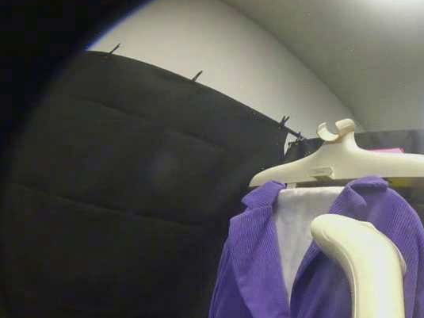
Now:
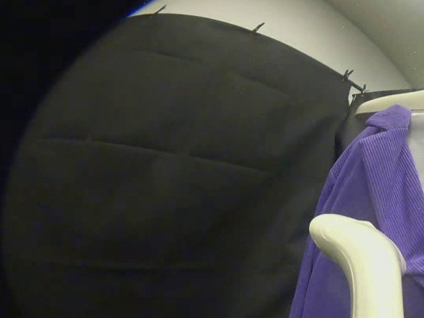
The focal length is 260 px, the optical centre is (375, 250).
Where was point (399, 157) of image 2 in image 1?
[260, 233]
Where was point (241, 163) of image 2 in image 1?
[180, 219]
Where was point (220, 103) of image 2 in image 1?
[161, 162]
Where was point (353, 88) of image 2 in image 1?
[289, 135]
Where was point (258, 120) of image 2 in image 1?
[195, 177]
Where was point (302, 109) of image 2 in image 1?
[236, 163]
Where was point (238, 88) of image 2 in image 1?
[177, 146]
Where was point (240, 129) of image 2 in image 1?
[179, 187]
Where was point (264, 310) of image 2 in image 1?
out of view
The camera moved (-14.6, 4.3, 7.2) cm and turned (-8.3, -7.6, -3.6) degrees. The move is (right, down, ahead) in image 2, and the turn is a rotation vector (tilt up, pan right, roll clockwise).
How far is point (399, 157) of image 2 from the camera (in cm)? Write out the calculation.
Match in image 1: (260, 233)
Lens distortion: too large to triangulate
Depth ≈ 28.4 cm
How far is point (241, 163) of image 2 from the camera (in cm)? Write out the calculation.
Match in image 1: (180, 219)
Lens distortion: too large to triangulate
Depth ≈ 69.4 cm
